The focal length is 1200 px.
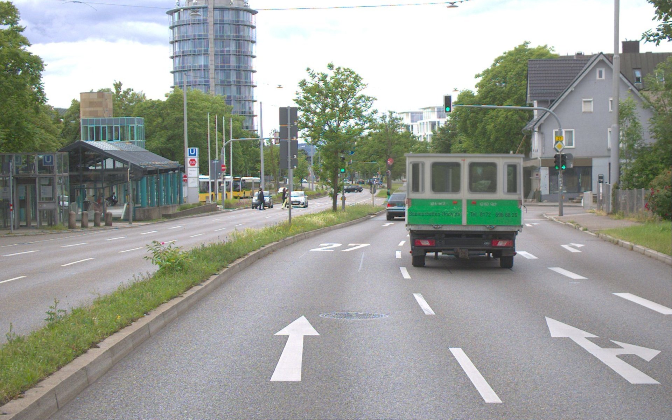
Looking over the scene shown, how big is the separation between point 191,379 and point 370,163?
1941 inches

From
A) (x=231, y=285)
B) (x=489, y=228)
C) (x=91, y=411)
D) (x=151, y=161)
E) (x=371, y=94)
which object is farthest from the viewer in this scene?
(x=151, y=161)

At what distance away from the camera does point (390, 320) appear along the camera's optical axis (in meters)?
14.1

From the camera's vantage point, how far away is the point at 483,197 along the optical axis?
72.0ft

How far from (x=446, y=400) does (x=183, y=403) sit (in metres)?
1.90

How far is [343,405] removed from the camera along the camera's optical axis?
8.56 metres

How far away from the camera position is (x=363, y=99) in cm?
5791

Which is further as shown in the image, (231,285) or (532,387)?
(231,285)

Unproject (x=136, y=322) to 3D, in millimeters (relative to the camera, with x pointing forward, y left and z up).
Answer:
(11950, 1966, -1154)

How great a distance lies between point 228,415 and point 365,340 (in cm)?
419

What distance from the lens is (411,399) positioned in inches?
347

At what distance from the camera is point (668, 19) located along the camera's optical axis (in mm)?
24393

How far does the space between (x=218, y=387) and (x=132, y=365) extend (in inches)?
55.2

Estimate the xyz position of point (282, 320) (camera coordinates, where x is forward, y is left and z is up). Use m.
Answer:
(13.98, 0.59, -1.33)

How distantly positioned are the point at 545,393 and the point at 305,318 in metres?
5.55

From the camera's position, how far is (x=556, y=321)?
553 inches

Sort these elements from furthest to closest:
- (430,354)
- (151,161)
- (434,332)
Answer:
1. (151,161)
2. (434,332)
3. (430,354)

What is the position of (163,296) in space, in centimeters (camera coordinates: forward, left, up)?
(1409, 200, -107)

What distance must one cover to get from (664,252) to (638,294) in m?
9.45

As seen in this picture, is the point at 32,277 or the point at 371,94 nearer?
the point at 32,277

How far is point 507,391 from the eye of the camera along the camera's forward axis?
9221mm

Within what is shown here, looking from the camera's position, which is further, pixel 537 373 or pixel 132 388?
pixel 537 373

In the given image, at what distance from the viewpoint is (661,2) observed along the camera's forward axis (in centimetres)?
2359
